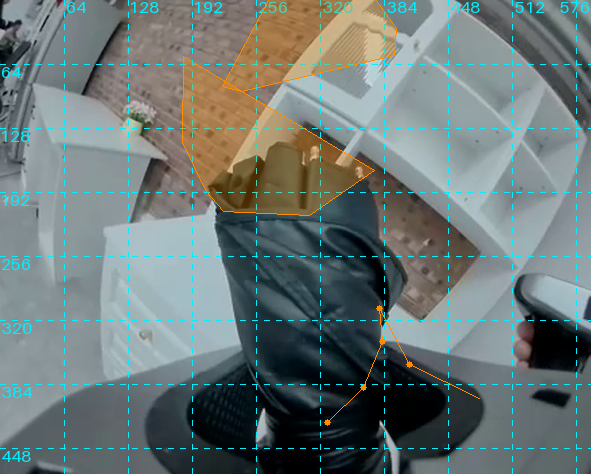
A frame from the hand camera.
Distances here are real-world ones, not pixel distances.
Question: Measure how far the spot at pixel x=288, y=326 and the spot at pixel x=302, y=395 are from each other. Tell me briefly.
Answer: About 33 mm apart.

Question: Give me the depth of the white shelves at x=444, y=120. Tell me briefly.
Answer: Roughly 612 mm.

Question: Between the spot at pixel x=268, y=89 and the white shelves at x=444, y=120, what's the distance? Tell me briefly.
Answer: Roughly 782 mm.

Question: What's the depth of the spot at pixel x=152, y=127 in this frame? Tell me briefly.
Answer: About 1018 mm from the camera.

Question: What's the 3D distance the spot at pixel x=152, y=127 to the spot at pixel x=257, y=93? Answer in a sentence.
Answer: It's about 704 mm.

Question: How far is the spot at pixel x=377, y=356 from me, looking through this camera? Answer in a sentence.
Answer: It's about 77 mm away.

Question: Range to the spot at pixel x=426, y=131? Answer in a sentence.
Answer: The camera is 652 mm from the spot at pixel x=426, y=131.

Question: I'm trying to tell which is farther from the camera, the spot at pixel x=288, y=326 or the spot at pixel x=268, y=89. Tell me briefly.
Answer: Farther: the spot at pixel x=268, y=89

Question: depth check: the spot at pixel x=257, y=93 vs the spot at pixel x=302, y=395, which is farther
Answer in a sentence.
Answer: The spot at pixel x=257, y=93 is the more distant one.

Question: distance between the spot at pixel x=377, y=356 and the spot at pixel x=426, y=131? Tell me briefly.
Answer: Roughly 880 mm.

